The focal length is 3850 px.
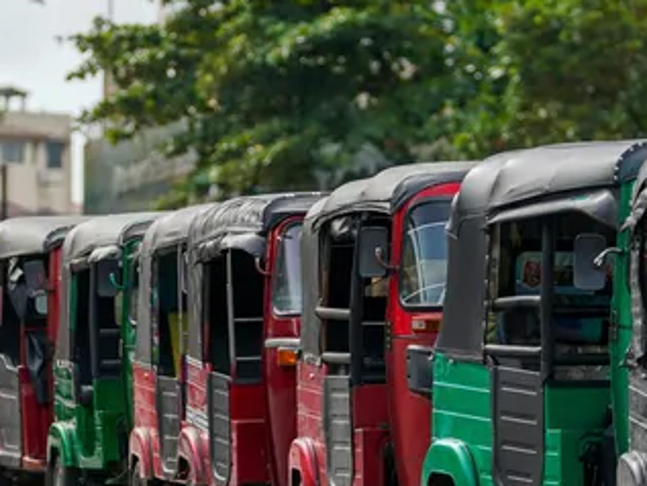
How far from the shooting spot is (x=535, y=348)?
1818cm

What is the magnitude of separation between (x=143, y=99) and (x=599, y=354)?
36134mm

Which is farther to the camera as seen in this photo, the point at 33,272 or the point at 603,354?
the point at 33,272

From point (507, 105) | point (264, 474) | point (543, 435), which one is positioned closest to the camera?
point (543, 435)

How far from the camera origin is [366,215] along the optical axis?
837 inches

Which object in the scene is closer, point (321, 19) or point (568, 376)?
point (568, 376)

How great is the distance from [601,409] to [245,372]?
6448mm

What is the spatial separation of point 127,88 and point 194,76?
1.33 metres

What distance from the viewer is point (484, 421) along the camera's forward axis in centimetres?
1868

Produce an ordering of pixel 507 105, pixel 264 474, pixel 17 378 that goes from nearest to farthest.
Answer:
1. pixel 264 474
2. pixel 17 378
3. pixel 507 105

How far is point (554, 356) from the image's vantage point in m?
18.0

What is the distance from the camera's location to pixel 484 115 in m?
49.5

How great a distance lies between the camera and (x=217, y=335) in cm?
2461

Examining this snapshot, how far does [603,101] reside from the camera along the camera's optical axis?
47.8m

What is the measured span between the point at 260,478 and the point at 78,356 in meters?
5.61

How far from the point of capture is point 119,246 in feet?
92.8

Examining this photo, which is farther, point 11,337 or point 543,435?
point 11,337

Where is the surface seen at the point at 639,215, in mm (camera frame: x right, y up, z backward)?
(1344, 117, -16395)

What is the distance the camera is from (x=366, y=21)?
52125mm

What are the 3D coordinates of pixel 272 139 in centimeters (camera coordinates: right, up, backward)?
(-69, 139, -5186)

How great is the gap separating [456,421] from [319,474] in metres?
2.33

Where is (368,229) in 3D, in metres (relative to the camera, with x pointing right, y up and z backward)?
(0.25, 0.07, -21.13)

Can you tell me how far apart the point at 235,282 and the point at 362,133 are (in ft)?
90.5
